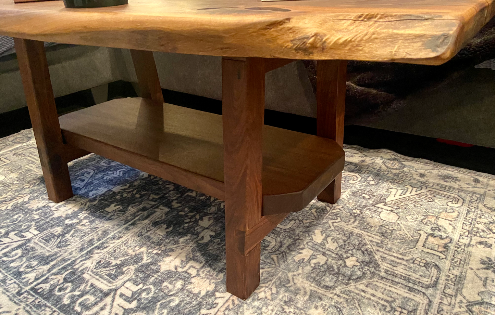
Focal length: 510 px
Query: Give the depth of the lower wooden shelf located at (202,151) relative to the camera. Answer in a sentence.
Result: The lower wooden shelf located at (202,151) sits about 1.054m away.
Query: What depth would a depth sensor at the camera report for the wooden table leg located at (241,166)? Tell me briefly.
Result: About 0.837m from the camera.
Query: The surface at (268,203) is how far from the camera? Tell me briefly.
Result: 0.888m, roughly.
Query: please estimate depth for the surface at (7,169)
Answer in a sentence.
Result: Its depth is about 1.424m.
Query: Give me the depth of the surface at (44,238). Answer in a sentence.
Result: It's roughly 1.092m from the lens.
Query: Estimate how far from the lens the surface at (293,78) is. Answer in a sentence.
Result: The depth is 1.529m.
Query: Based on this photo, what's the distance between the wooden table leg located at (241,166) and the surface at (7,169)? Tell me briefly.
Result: roughly 0.887m
